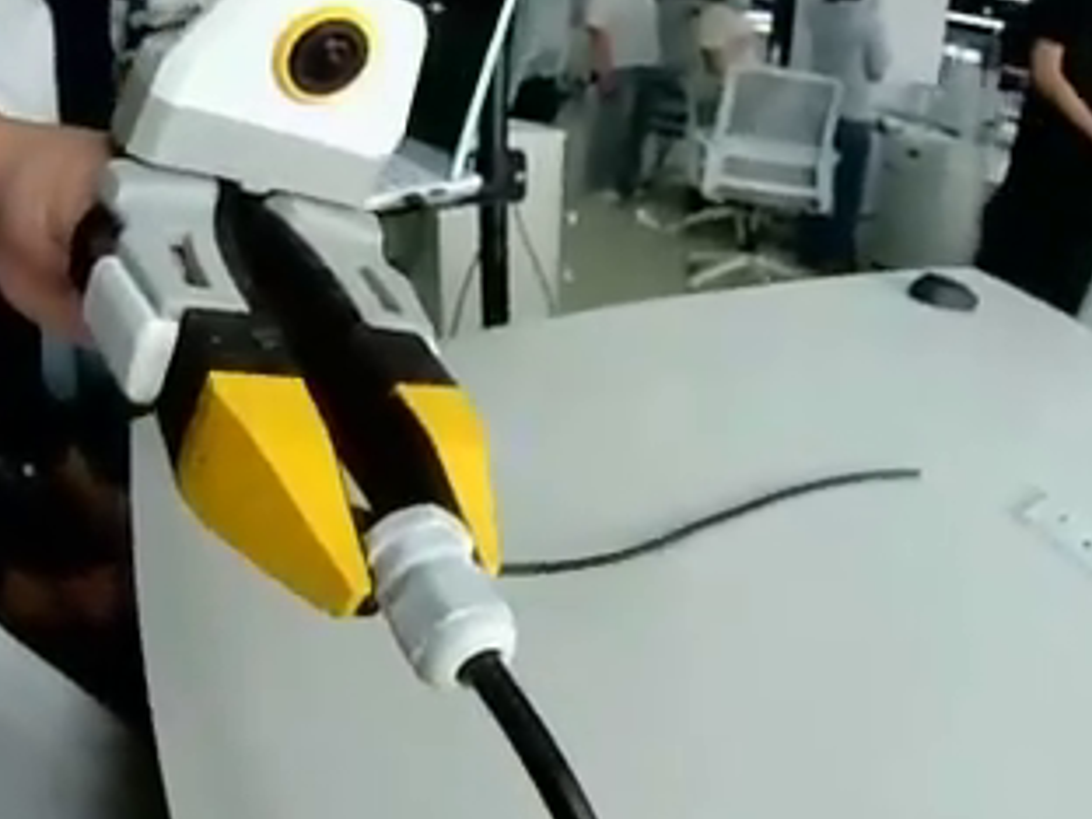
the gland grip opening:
0.02 m
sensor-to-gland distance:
0.12 m
